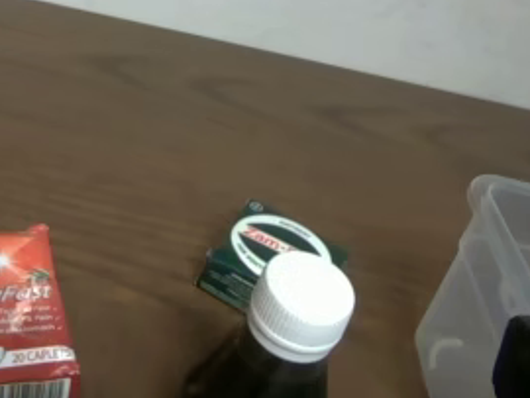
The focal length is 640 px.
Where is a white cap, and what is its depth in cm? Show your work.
Position in the image: (303, 293)
Edge pixels: (277, 353), (324, 258)
Span in the image = sqrt((324 - 277)**2 + (353 - 258)**2) = 106 px
Actual span ~ 3.3 cm
Distance = focal length * actual span / span in the image = 640 * 3.3 / 106 = 19.9 cm
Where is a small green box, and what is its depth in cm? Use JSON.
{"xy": [264, 234], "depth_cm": 34.8}
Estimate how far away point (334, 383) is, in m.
0.31
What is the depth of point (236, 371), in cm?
21.0
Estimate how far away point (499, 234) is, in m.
0.27
